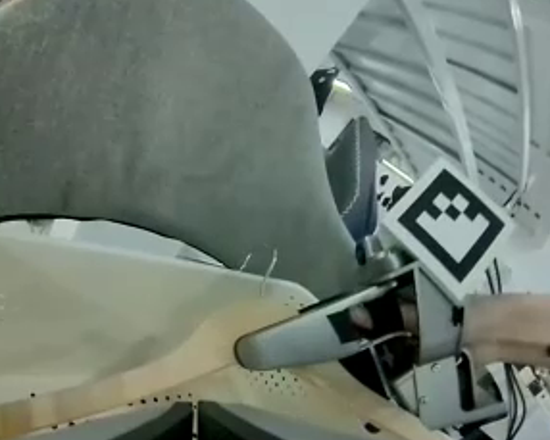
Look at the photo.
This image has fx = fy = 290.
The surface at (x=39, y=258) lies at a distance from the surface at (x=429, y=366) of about 240 millimeters.
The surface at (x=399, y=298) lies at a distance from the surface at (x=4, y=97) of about 282 millimeters.
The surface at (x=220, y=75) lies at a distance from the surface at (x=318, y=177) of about 156 millimeters.
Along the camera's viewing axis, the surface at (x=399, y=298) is 183 millimeters out.
